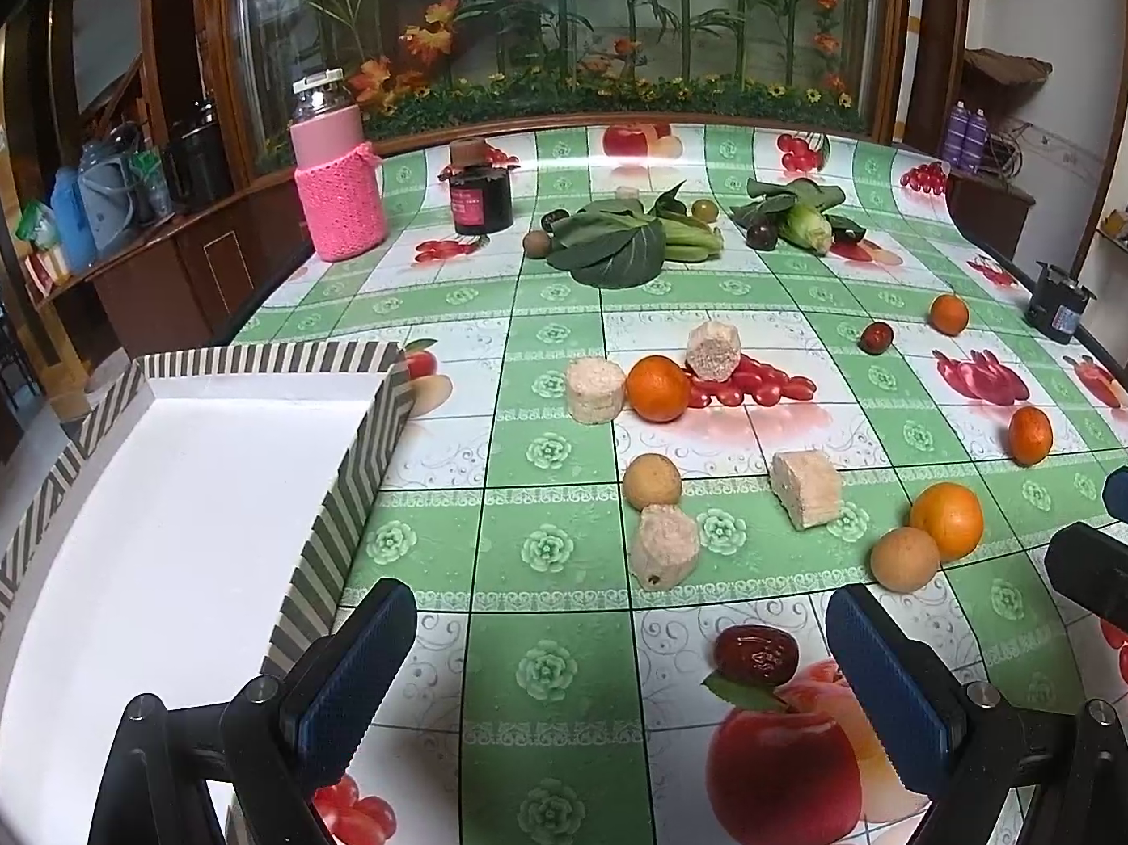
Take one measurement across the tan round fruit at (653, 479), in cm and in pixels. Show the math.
Physical size ≈ 2.3 cm
Edge pixels: (622, 485), (679, 475)
Size in the image = √((679 - 622)² + (485 - 475)²) = 58 px
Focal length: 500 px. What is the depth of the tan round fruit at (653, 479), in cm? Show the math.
Depth = focal length × physical size / size in the image = 500 × 2.3 / 58 = 19.8 cm
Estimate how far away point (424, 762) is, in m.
0.129
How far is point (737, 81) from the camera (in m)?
1.047
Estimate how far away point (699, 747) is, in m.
0.136
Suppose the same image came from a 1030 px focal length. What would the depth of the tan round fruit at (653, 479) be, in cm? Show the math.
Depth = focal length × physical size / size in the image = 1030 × 2.3 / 58 = 40.8 cm
